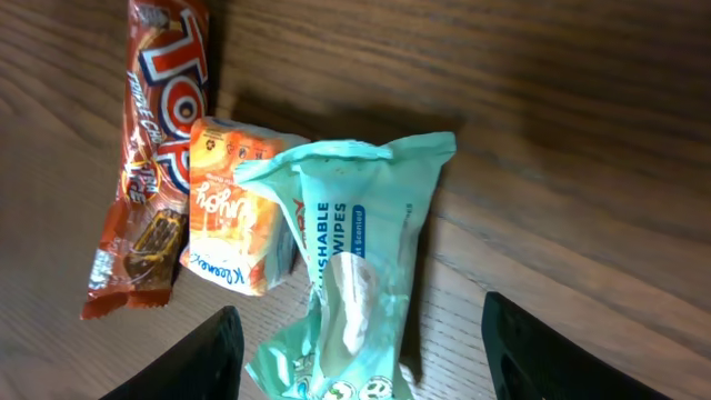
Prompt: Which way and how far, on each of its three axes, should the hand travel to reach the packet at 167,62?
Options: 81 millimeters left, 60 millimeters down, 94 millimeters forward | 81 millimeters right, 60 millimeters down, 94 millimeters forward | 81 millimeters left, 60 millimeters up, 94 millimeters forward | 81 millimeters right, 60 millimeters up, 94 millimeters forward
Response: 81 millimeters left, 60 millimeters up, 94 millimeters forward

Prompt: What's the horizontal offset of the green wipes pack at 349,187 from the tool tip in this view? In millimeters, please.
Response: 1 millimeter left

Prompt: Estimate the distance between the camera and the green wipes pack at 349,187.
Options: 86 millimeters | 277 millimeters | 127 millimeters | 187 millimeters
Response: 127 millimeters

